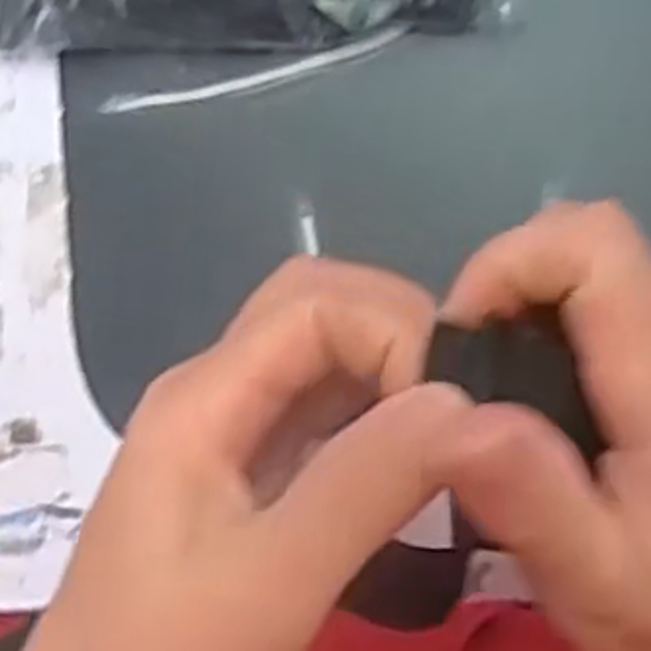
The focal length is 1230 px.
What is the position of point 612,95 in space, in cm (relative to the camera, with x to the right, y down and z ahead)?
(9.3, -7.4, 39.1)

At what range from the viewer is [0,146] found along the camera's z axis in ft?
1.345

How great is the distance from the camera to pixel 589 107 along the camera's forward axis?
15.46 inches

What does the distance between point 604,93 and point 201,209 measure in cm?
13.6

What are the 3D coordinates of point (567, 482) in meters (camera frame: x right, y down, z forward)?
(0.045, 0.029, 0.235)

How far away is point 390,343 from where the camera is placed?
0.262 m

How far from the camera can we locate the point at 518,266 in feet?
0.838

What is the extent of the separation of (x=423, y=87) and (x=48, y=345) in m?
0.152

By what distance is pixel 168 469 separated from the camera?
0.255 metres

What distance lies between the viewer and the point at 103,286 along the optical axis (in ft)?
1.346

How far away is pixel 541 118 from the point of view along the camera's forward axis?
39.5 centimetres

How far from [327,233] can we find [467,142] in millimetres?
55

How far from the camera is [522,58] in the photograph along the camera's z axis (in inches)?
15.51

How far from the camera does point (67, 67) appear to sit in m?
0.406

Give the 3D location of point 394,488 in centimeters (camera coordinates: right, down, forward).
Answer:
(1.3, 3.1, 24.2)
